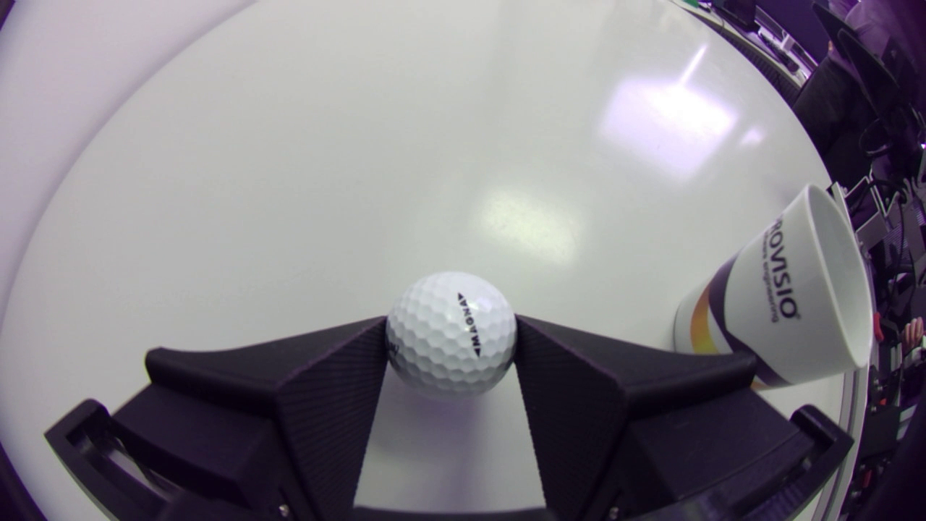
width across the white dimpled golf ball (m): 0.049
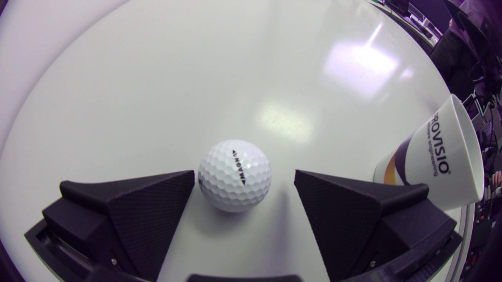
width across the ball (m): 0.040
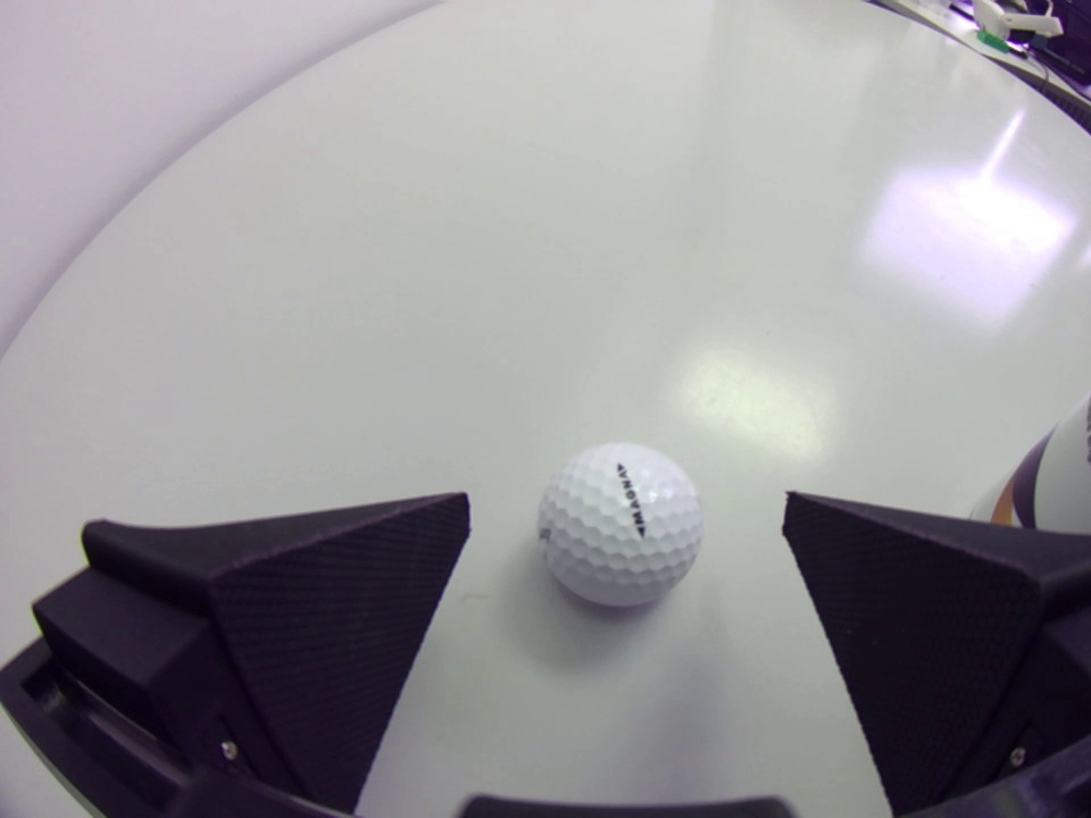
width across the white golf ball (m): 0.041
